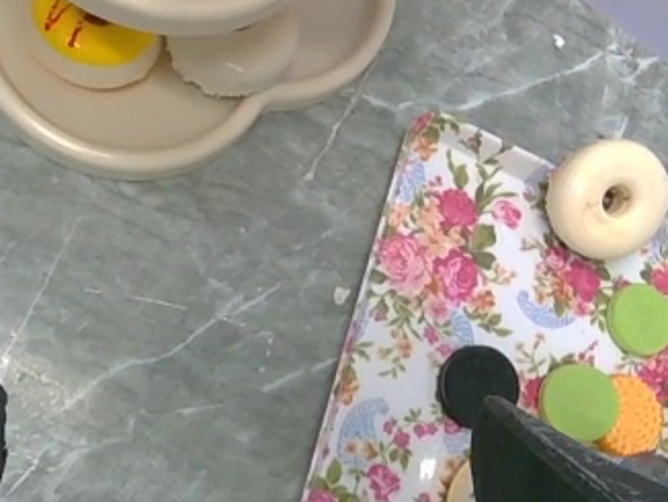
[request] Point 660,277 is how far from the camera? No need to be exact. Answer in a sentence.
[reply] The depth of point 660,277 is 21 inches.
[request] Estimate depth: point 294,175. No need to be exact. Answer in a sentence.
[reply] From the look of it, point 294,175 is 18 inches from the camera.
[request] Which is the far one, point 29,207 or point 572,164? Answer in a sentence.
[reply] From the camera's viewpoint, the farther of point 29,207 and point 572,164 is point 572,164.
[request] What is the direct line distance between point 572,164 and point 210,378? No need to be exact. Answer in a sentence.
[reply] The 3D distance between point 572,164 and point 210,378 comes to 9 inches.
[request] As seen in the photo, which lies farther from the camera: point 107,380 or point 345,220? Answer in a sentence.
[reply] When point 107,380 and point 345,220 are compared by camera distance, the farther is point 345,220.
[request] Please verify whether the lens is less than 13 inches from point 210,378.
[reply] No.
